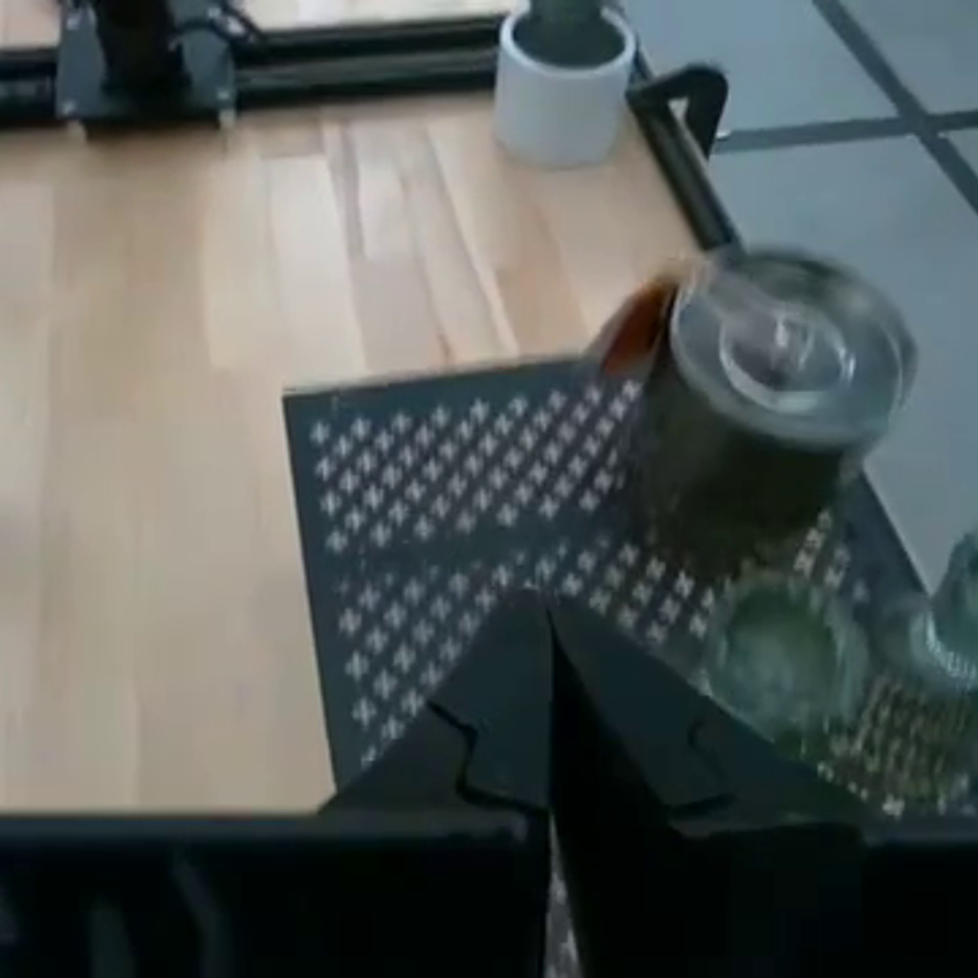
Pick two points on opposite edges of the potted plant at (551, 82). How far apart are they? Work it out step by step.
True size ≈ 8.9 cm
Endpoints: (498, 82), (626, 82)
Apparent size = 626 − 498 = 128 px
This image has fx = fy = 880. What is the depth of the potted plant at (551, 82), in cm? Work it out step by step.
Distance = focal length × true size ÷ apparent size = 880 × 8.9 ÷ 128 = 61.2 cm
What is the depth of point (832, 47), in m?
2.259
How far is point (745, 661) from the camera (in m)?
0.219
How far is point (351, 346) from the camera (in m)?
0.545
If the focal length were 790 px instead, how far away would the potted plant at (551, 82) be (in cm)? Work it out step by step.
Distance = focal length × true size ÷ apparent size = 790 × 8.9 ÷ 128 = 54.9 cm
